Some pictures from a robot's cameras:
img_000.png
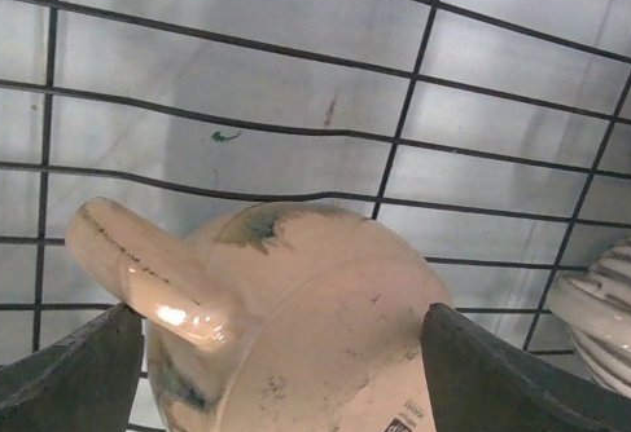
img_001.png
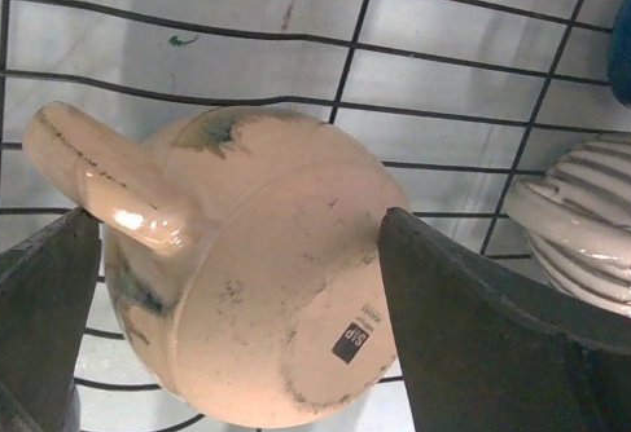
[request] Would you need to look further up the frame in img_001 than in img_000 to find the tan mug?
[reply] yes
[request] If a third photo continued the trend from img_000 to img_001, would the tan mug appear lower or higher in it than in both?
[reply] higher
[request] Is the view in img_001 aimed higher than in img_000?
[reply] no
